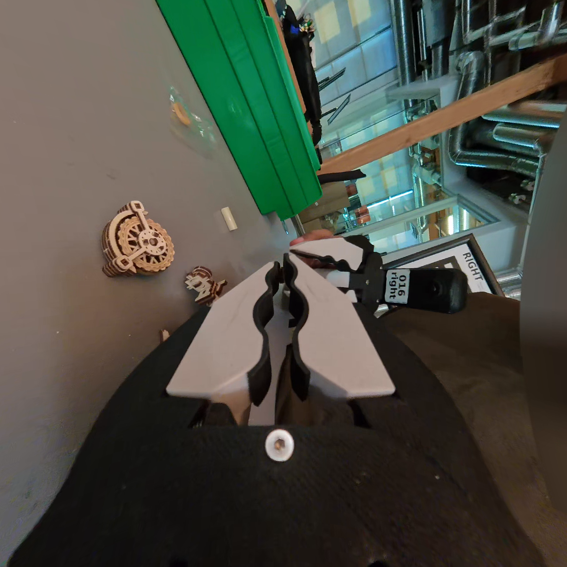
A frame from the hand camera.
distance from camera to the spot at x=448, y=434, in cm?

5.6 centimetres

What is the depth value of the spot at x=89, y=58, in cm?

15.5 centimetres

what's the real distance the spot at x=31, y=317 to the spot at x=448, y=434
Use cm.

14.6 centimetres

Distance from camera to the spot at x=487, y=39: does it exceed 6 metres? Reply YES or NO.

NO

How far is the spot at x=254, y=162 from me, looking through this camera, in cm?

33.6 centimetres

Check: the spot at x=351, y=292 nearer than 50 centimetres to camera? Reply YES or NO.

YES

